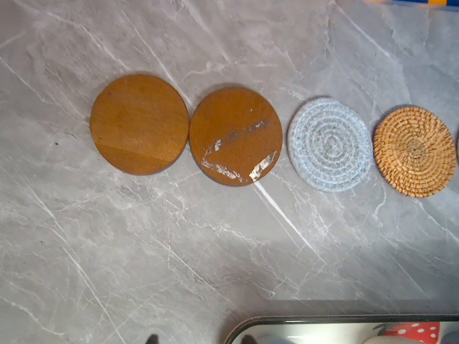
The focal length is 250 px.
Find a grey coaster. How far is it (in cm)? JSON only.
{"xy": [329, 138], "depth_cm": 30.5}
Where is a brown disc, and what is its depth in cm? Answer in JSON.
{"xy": [138, 121], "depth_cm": 28.5}
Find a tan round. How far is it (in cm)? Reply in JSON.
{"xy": [413, 138], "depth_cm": 31.5}
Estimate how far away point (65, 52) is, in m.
0.30
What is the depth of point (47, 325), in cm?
26.7
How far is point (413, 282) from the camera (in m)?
0.30
